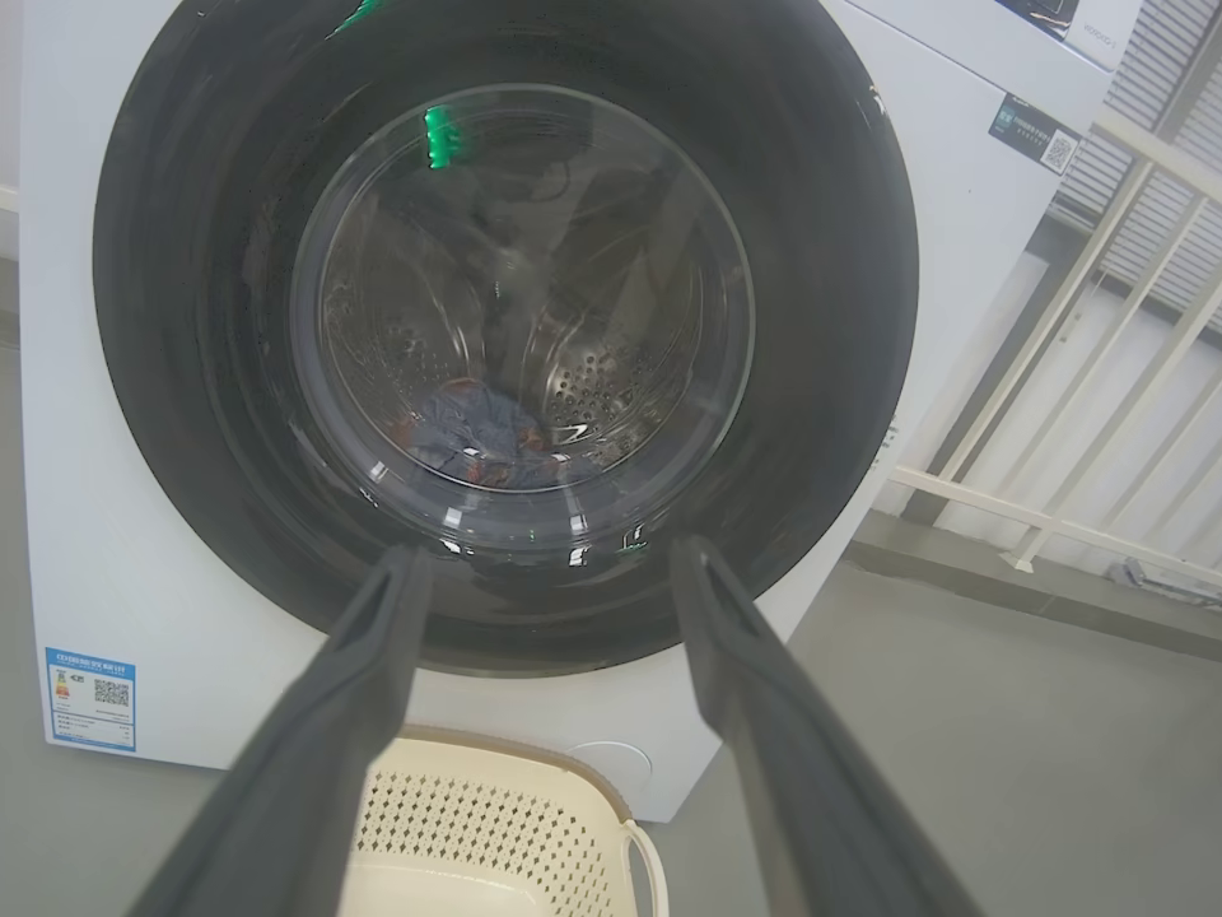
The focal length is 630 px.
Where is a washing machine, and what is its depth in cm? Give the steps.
Position in the image: (508, 278)
Edge pixels: (23, 410), (924, 410)
Span in the image = 924 - 23 = 901 px
Physical span: about 60.8 cm
Depth = focal length * physical span / span in the image = 630 * 60.8 / 901 = 42.5 cm
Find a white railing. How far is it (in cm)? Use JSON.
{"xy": [1204, 558], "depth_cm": 173.0}
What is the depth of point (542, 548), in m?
0.472
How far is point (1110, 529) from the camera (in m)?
1.687
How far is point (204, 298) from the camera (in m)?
0.346
